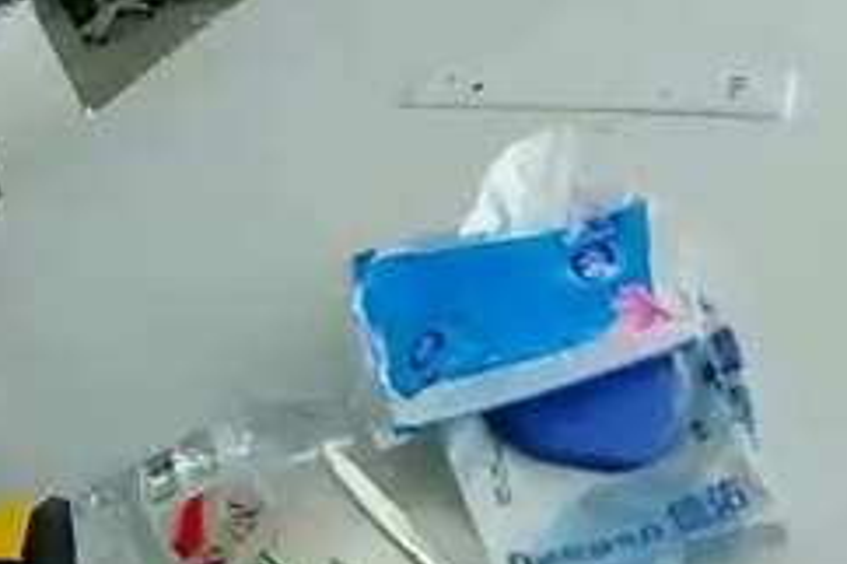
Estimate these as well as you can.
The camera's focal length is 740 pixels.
Turn the image a quarter turn counterclockwise. Which of the blue wet-wipe pack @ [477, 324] or the long white power strip would then be further right?
The blue wet-wipe pack

If the picture were rotated 270 degrees clockwise, would the long white power strip appear below or above the blue wet-wipe pack?
Above

Which side edge of the image, right or left, would the long white power strip reach first if pushed sideways along the shortest route out?
Right

